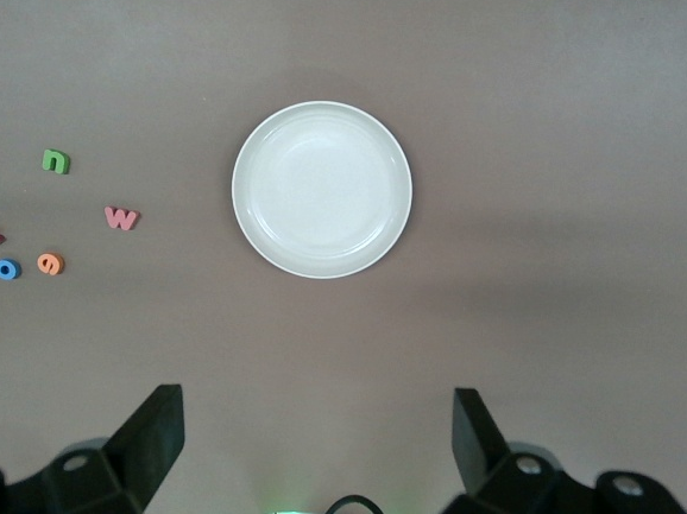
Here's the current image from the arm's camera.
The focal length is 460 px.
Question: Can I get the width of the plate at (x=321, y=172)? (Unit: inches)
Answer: 7.8

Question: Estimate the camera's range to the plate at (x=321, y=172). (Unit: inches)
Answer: 20.5

